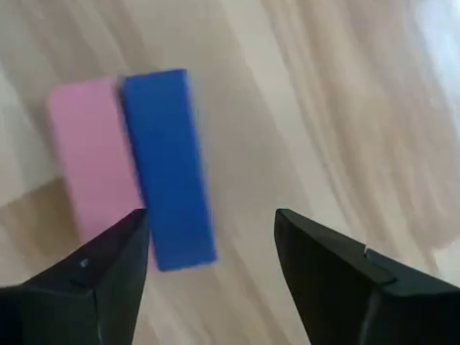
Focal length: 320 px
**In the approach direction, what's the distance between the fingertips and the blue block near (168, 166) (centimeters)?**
1.7

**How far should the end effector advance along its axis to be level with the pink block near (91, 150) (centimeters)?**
1.3

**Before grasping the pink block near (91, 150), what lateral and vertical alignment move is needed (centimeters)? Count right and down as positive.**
[-4.5, -2.1]

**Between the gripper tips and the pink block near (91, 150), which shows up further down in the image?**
the gripper tips

